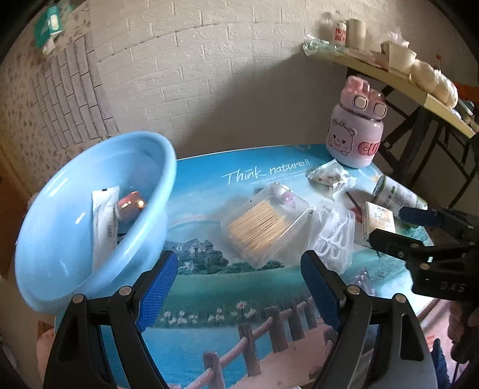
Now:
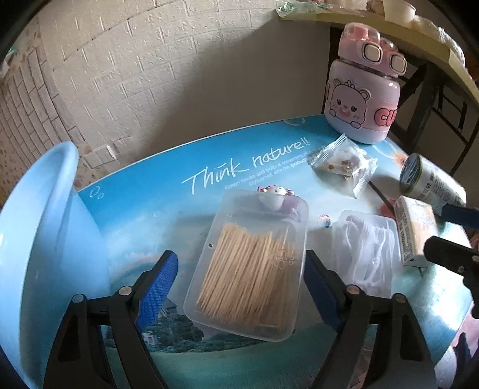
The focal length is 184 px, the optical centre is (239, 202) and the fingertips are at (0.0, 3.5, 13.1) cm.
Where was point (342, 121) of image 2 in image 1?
[335, 149]
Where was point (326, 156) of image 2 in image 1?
[318, 172]
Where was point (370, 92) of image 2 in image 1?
[356, 130]
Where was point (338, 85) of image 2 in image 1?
[334, 123]
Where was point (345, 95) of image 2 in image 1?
[338, 132]
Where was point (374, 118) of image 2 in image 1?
[358, 149]
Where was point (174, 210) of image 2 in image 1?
[215, 192]
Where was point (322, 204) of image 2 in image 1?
[310, 200]
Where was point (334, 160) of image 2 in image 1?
[323, 175]
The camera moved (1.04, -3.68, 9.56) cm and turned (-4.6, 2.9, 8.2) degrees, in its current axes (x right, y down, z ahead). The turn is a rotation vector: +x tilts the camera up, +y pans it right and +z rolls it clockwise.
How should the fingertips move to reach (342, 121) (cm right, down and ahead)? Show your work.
In image 1: (335, 149)
Lens distortion: too large to triangulate
Depth by eye ≈ 18.8 cm
Right of the camera ≈ 12.9 cm
Down from the camera ≈ -10.2 cm
Offset = (right, down, depth) - fingertips = (12.9, -10.2, 18.8) - (0.0, 3.5, 13.1) = (12.9, -13.7, 5.7) cm
Between the fingers? no
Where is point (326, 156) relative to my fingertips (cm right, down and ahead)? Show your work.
In image 1: (318, 172)
Lens distortion: significant, but it mostly cancels in the depth
Without the rotation = (318, 172) rotated by (4.6, -2.9, -8.2) degrees = (302, 147)
Parallax in x = 302 - 326 = -24 px
Pixels from centre = 302 - 239 = 63 px
Depth = (focal length * move right - pixels from centre * move ahead) / parallax = (184 * 1.04 - 63 * 9.56) / (-24) = (191.36 - 602.28) / (-24) = -410.92 / (-24) = 17.1 cm
Right of the camera ≈ 9.0 cm
Down from the camera ≈ -4.8 cm
Offset = (right, down, depth) - fingertips = (9.0, -4.8, 17.1) - (0.0, 3.5, 13.1) = (9.0, -8.3, 4.0) cm
Between the fingers? no
